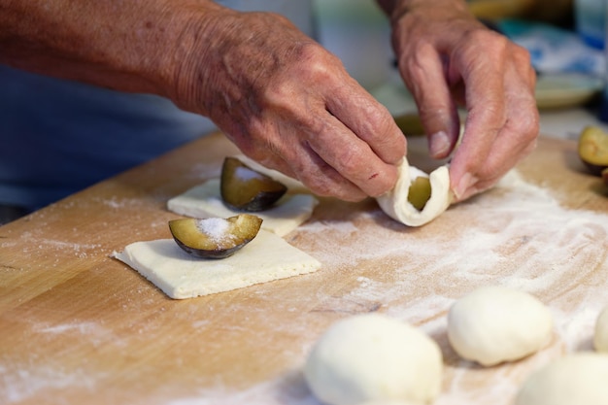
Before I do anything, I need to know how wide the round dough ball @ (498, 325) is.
The round dough ball @ (498, 325): about 4.1 cm.
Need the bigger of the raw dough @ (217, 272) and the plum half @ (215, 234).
Going with the raw dough.
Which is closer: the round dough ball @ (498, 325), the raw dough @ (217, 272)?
The round dough ball is closest.
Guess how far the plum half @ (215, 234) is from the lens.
52.2 cm from the camera.
